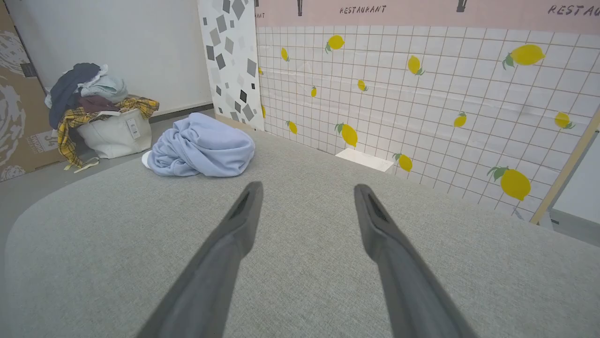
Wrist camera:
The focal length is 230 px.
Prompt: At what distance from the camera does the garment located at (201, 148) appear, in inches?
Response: about 15.1 in

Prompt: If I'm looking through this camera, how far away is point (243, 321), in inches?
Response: about 7.9 in

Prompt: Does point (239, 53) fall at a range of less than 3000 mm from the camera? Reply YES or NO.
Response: YES

